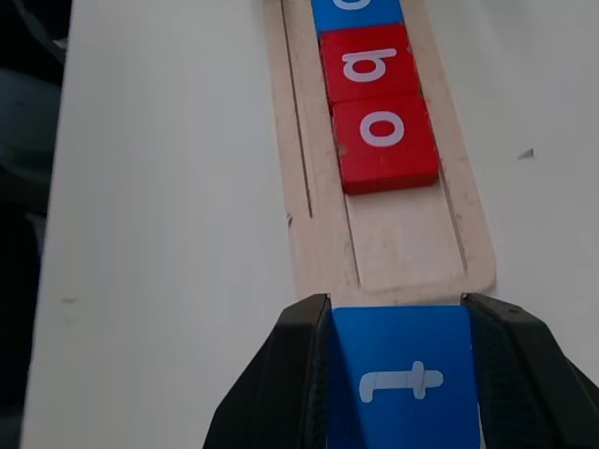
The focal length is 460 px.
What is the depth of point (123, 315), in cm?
14.1
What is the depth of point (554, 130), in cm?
15.8
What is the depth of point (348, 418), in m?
0.090
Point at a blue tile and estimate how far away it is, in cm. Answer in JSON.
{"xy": [401, 402], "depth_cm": 9.0}
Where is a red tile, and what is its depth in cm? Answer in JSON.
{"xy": [384, 138], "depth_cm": 14.6}
